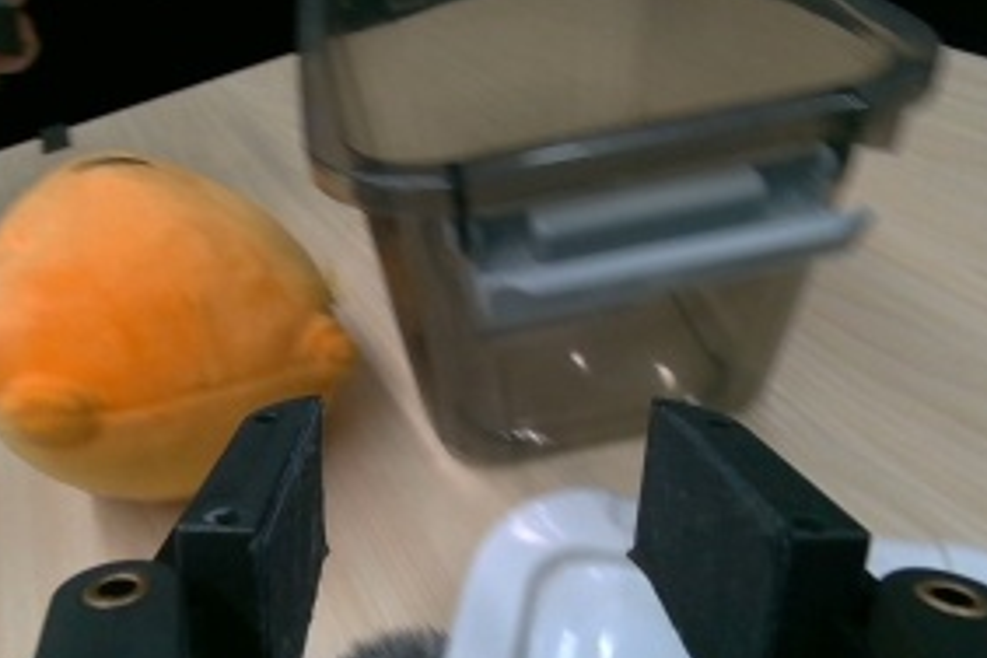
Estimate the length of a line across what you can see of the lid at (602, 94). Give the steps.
Actual size ≈ 15.8 cm
Edge pixels: (306, 94), (918, 94)
Size in the image = 918 − 306 = 612 px
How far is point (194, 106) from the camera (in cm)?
57.4
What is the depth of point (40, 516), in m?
0.297
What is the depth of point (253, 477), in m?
0.081
